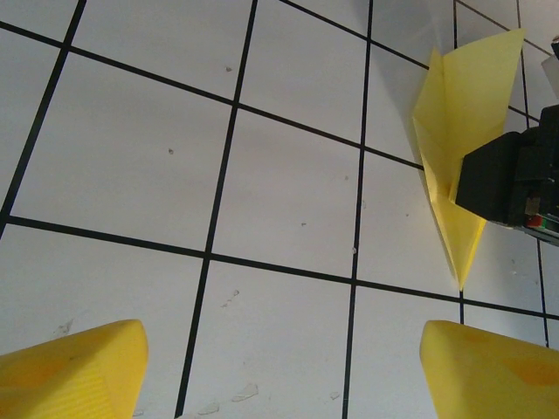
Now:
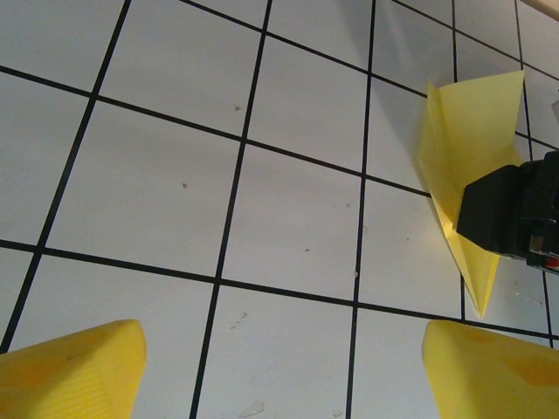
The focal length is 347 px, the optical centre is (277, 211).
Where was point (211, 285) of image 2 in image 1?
[201, 259]
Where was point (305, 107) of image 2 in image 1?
[301, 72]
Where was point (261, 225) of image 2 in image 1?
[255, 197]
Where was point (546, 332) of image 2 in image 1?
[539, 310]
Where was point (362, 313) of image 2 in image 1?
[361, 291]
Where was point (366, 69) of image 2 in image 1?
[365, 35]
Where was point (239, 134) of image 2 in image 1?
[231, 98]
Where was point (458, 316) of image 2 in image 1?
[455, 296]
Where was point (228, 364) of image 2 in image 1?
[219, 345]
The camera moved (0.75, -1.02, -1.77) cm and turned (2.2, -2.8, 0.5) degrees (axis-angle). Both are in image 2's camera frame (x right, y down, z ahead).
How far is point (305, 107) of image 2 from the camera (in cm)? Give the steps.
Same point in image 1: (301, 72)
Lens distortion: small
With the camera's turn undone = (301, 72) rotated by (-2.2, 2.8, -0.5) degrees = (316, 86)
Shift in y = 86 − 107 = -21 px
Pixels from centre = 86 − 211 = -125 px
Depth = (focal length × move down − pixels from centre × move ahead) / shift = (347 × (-1.02) − (-125) × (-1.77)) / (-21) = (-353.94 − 221.25) / (-21) = -575.19 / (-21) = 27.4 cm
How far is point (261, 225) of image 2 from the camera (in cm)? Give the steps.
Same point in image 1: (255, 197)
Lens distortion: small
With the camera's turn undone = (255, 197) rotated by (-2.2, 2.8, -0.5) degrees = (272, 210)
Shift in y = 210 − 225 = -15 px
Pixels from centre = 210 − 211 = -1 px
Depth = (focal length × move down − pixels from centre × move ahead) / shift = (347 × (-1.02) − (-1) × (-1.77)) / (-15) = (-353.94 − 1.77) / (-15) = -355.71 / (-15) = 23.7 cm
